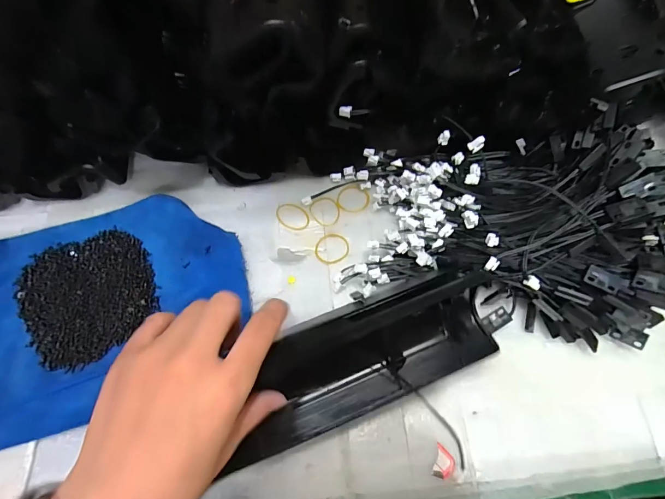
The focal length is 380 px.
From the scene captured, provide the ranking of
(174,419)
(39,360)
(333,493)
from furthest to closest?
(39,360) → (333,493) → (174,419)

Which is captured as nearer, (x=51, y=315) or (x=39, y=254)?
(x=51, y=315)

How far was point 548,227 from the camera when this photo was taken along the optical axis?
296 millimetres

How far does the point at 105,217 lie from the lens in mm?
355

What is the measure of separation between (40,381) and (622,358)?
453mm

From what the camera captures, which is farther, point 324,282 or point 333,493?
point 324,282

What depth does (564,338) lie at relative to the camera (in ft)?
0.998

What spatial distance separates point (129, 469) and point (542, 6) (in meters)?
0.437

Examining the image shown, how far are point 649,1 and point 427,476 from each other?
400 millimetres

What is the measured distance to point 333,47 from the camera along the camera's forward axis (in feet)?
0.906

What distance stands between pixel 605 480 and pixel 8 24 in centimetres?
51.6

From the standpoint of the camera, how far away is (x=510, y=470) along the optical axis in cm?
27.5

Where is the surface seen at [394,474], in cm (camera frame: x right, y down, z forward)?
(4.4, 15.9, 27.1)

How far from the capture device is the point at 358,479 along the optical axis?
0.889 feet

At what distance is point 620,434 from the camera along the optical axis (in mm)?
284

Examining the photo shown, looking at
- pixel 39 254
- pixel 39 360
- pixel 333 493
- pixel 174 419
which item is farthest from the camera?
pixel 39 254

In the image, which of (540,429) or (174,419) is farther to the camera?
(540,429)

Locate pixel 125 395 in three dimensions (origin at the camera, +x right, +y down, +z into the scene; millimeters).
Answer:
(-102, 72, 189)

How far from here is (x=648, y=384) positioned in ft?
0.969

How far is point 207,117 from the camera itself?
301 mm

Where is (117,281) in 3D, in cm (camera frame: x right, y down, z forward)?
(-18.0, 2.7, 32.1)

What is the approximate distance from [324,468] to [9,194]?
37.0cm

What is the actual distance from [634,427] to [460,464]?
13.9 cm
